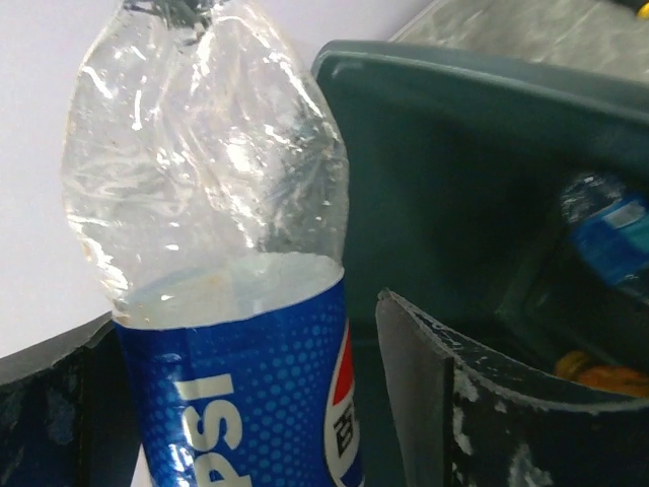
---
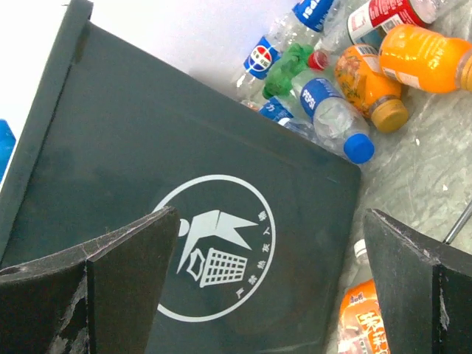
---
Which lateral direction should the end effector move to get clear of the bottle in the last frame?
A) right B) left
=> B
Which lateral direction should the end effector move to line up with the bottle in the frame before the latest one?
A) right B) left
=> A
